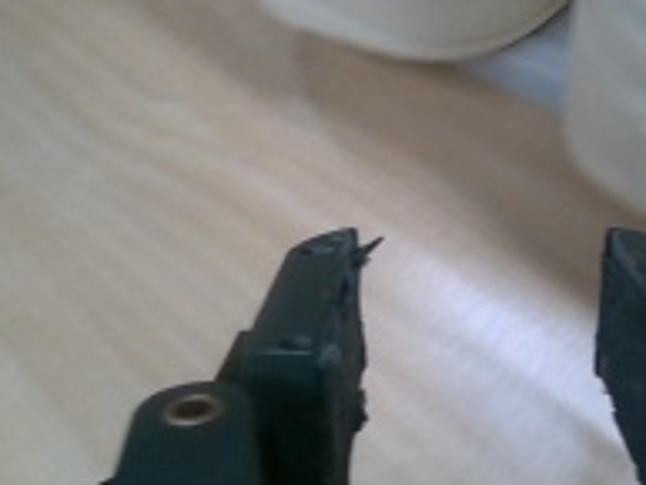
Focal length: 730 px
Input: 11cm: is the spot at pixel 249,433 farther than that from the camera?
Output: no
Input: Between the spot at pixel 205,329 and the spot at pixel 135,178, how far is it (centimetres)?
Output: Close to 5.3cm.
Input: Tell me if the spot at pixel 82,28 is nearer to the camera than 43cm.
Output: yes
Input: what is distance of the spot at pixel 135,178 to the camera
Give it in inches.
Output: 8.1in from the camera.
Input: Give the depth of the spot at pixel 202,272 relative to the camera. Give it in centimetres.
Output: Approximately 18.3cm.
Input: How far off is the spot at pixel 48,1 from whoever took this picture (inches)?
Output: Maybe 10.1in.
